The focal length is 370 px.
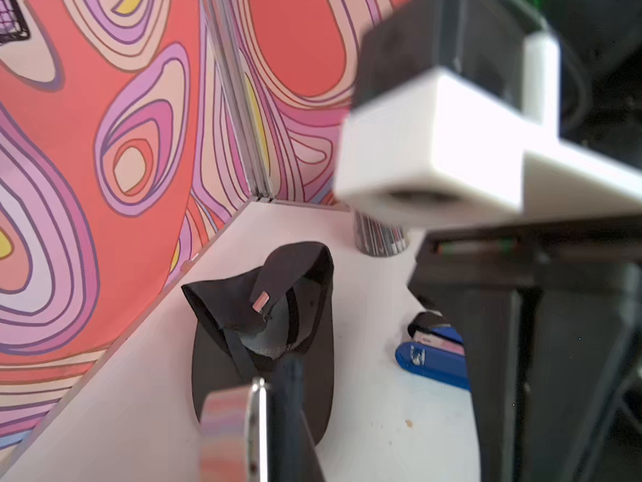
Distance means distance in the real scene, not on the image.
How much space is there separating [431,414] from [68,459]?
1.272ft

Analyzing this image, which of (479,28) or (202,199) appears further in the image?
(202,199)

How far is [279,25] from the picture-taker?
1.962ft

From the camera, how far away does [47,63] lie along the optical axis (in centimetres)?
39.3

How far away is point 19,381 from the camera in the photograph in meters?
0.413

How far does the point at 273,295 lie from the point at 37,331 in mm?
311

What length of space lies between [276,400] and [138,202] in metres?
0.539

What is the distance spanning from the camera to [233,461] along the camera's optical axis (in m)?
0.071

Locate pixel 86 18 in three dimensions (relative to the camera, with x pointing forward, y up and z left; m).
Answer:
(0.427, 0.274, 0.307)

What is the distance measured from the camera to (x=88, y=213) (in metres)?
0.465

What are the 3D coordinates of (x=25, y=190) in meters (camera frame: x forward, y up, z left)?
(0.392, 0.056, 0.353)

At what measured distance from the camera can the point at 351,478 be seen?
347mm

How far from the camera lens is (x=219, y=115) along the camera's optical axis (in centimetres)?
67.7

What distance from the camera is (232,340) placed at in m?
0.418

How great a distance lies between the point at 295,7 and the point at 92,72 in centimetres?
32.6

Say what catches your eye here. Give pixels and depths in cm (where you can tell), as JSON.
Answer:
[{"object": "shiny metal buckle", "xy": [257, 453], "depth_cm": 7.2}, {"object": "black cap", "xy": [270, 328]}]

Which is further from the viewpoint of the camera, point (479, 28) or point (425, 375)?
point (425, 375)

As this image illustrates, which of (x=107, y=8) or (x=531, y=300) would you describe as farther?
(x=107, y=8)
